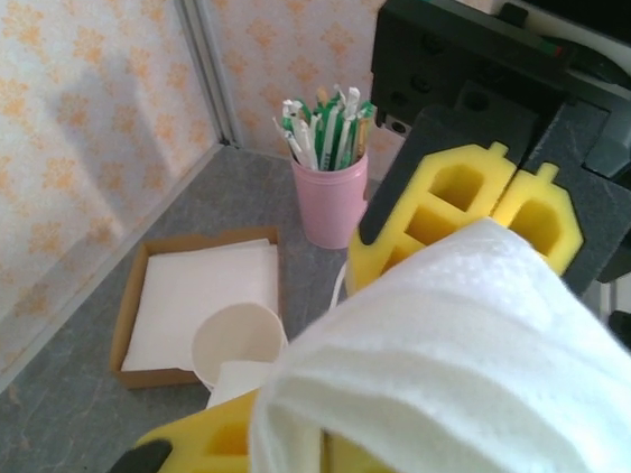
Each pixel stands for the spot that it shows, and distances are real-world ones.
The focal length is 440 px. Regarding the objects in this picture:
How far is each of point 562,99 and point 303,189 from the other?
1.765 ft

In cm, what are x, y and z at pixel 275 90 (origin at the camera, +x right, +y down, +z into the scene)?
(-7.7, -28.0, 83.6)

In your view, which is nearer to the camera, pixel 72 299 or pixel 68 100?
pixel 68 100

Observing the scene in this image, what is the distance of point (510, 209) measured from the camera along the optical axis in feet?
0.32

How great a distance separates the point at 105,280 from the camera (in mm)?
705

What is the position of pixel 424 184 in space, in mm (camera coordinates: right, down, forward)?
(25, -12, 103)

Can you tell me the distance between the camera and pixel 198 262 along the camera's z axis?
2.214 ft

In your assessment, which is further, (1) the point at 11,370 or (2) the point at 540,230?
(1) the point at 11,370

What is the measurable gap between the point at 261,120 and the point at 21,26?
0.45m

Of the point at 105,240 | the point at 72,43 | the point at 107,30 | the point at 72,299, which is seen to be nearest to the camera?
the point at 72,43

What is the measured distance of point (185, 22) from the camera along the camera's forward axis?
30.16 inches

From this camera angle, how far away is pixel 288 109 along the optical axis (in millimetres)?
574

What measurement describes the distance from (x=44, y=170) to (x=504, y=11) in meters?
0.66

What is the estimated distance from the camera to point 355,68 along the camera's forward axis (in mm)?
730

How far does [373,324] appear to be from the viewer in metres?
0.07

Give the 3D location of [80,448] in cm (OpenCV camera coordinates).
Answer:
(-28.3, 25.5, 53.2)

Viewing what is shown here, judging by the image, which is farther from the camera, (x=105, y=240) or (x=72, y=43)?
(x=105, y=240)

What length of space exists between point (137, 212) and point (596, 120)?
0.80m

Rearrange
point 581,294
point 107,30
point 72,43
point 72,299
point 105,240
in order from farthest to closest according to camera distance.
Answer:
point 105,240 → point 72,299 → point 107,30 → point 72,43 → point 581,294

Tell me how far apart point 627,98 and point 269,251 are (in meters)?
0.59

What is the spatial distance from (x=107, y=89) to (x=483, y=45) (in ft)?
2.28

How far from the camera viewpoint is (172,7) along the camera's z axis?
742 mm

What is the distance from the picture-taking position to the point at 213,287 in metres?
0.64
